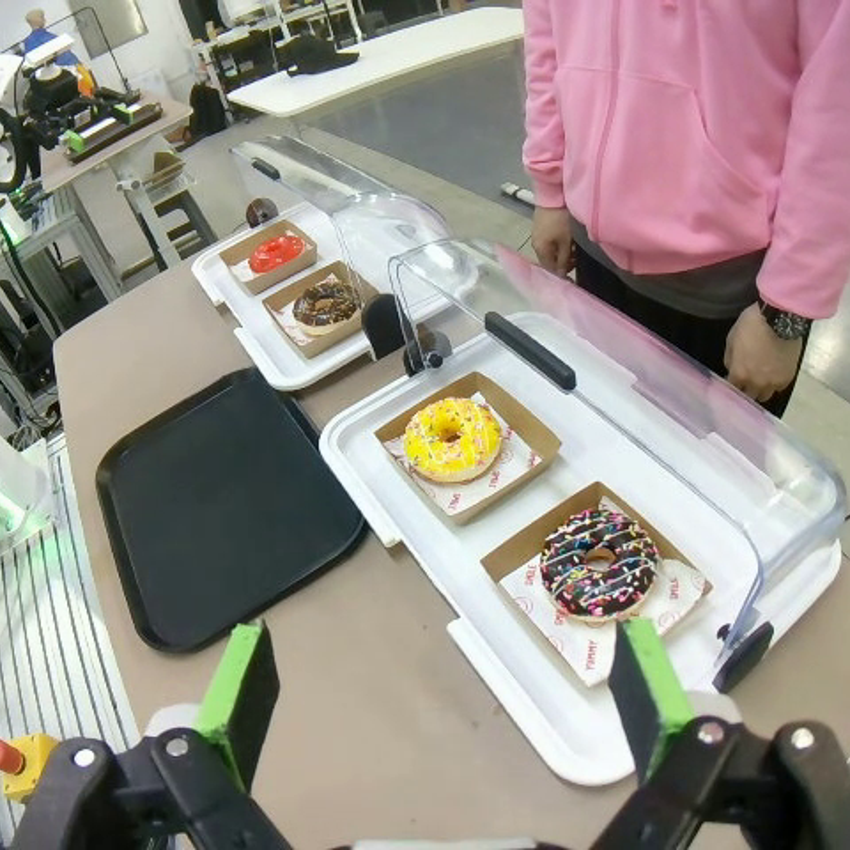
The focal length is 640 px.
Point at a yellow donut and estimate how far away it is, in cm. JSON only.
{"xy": [450, 441], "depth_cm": 61.6}
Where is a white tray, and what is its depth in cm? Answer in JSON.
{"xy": [569, 718], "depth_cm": 43.2}
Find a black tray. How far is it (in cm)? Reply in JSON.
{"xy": [227, 512], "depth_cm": 65.7}
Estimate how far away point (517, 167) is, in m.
2.791
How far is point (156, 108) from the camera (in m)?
1.775
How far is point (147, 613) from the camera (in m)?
0.593
